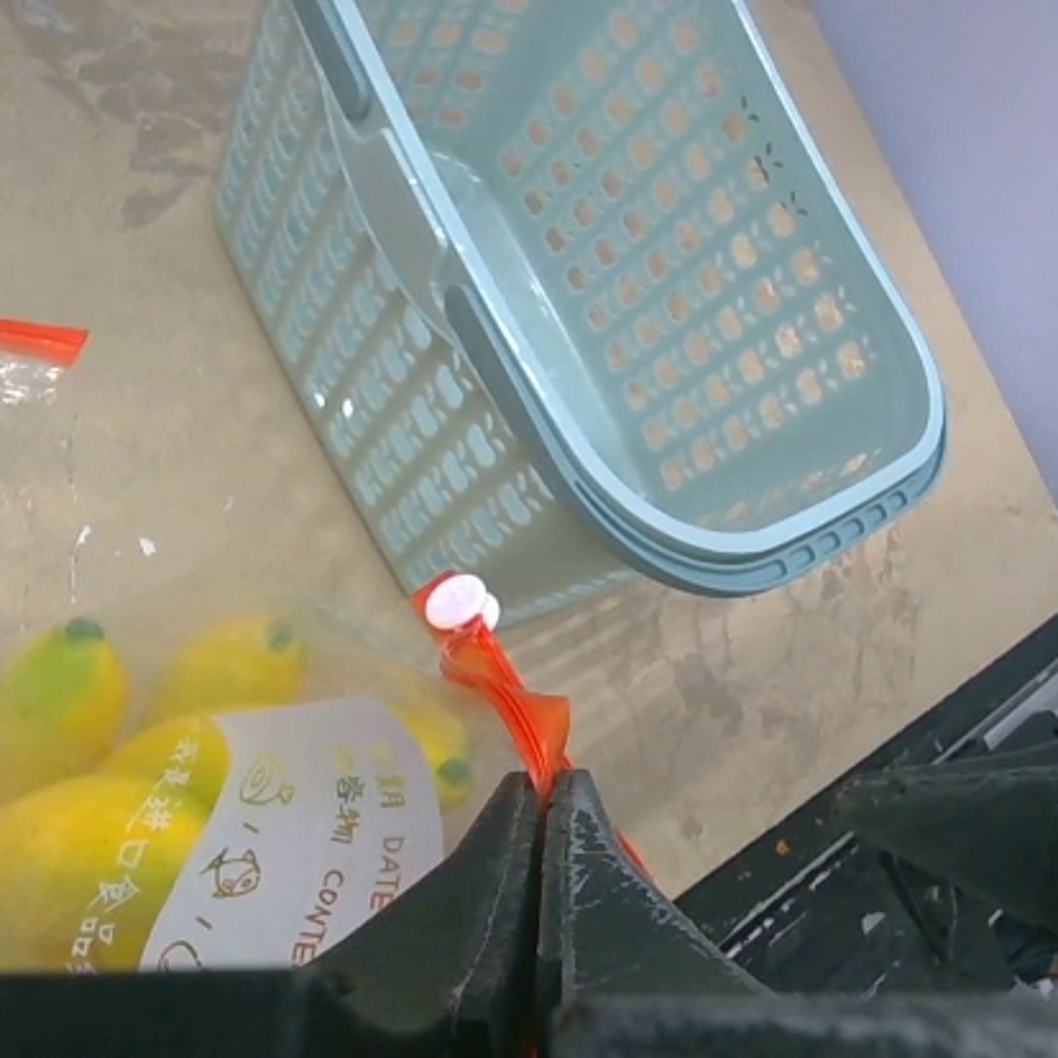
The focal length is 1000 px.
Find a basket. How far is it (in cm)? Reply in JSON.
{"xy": [594, 333], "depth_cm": 50.5}
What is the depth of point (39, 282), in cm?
38.1
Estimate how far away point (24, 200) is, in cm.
38.6
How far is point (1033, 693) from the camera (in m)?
0.67
